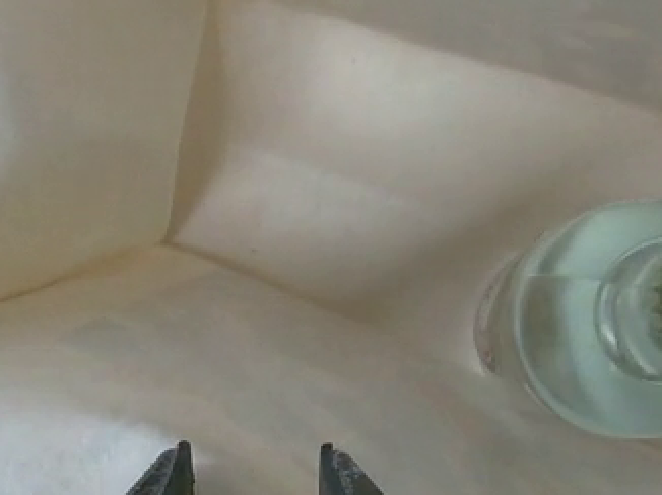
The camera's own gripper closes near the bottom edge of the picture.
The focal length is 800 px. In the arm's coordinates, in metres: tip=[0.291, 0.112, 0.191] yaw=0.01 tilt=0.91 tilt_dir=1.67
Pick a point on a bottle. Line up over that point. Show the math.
Bottle: at (644, 313)
Where the gripper would land: (311, 434)
Offset right in the picture ~ 0.077 m
Offset up in the picture ~ 0.031 m
Picture right, in the arm's axes = (cos(yaw), sin(yaw)) = (cos(0.01), sin(0.01)) = (1.000, 0.010)
Picture up, in the arm's axes = (-sin(yaw), cos(yaw)) = (-0.010, 1.000)
Move = offset right * picture right + offset up * picture up = 0.077 * (1.000, 0.010) + 0.031 * (-0.010, 1.000) = (0.077, 0.032) m
Goal = tip + move = (0.291, 0.112) + (0.077, 0.032) = (0.368, 0.144) m
Distance to move = sqrt(0.077**2 + 0.032**2) = 0.083 m
Lined up to begin with (within 0.02 m)? 0.083 >= 0.02, so no
